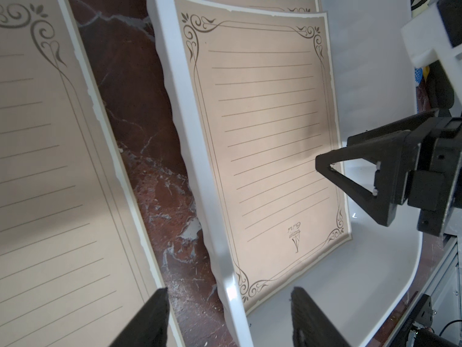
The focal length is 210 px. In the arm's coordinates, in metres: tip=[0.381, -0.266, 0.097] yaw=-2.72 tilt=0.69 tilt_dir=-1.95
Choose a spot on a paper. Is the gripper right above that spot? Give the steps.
Paper: at (49, 273)
Going straight down, the gripper lands at: (178, 248)
Offset right in the picture: about -0.080 m
Offset up in the picture: about -0.002 m
Picture right, in the arm's axes = (cos(yaw), sin(yaw)) = (cos(-2.72), sin(-2.72)) = (-0.912, -0.409)
Picture up, in the arm's axes = (-sin(yaw), cos(yaw)) = (0.409, -0.912)
Move = offset right * picture right + offset up * picture up = -0.080 * (-0.912, -0.409) + (-0.002) * (0.409, -0.912) = (0.072, 0.035) m
Target = tip + move = (0.381, -0.266) + (0.072, 0.035) = (0.453, -0.231) m
Length of the move = sqrt(0.072^2 + 0.035^2) = 0.080 m
Lined up (within 0.02 m)? 0.080 >= 0.02, so no
